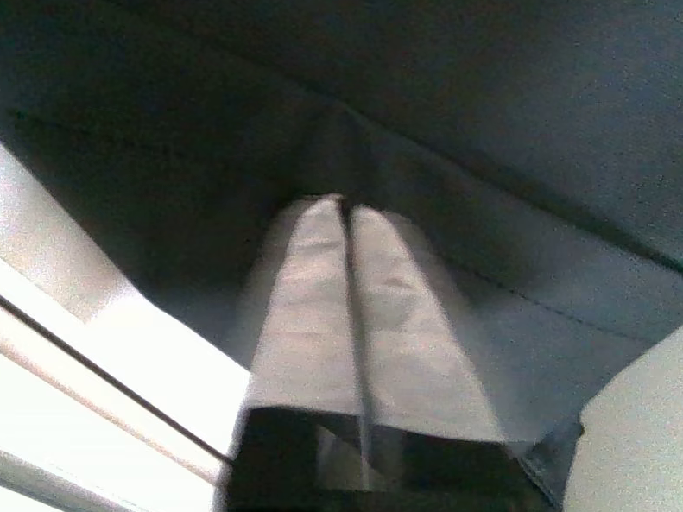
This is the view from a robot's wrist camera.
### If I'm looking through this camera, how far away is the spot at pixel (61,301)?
13.6 cm

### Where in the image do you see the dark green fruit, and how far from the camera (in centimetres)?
Dark green fruit not visible

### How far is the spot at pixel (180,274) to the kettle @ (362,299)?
No kettle visible

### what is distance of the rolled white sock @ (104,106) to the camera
No rolled white sock in view

